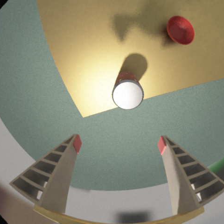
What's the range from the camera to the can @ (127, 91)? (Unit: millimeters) 187 millimetres
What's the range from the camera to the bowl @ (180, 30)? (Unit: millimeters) 175 millimetres
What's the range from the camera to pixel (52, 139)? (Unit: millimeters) 1815 millimetres
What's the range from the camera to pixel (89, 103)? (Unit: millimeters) 349 millimetres
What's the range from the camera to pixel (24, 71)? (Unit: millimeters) 1077 millimetres
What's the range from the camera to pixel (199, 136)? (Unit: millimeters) 1408 millimetres
